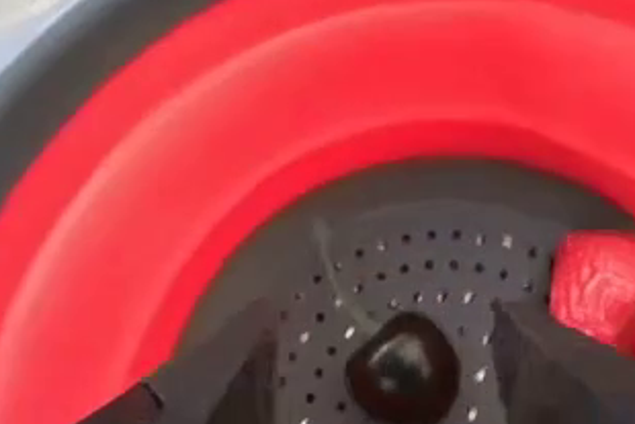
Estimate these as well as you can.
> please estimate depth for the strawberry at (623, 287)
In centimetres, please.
13.3 centimetres
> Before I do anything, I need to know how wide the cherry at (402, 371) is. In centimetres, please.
2.4 centimetres
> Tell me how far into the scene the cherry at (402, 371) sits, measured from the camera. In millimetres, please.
152 millimetres
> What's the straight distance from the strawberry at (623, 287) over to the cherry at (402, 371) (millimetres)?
51 millimetres
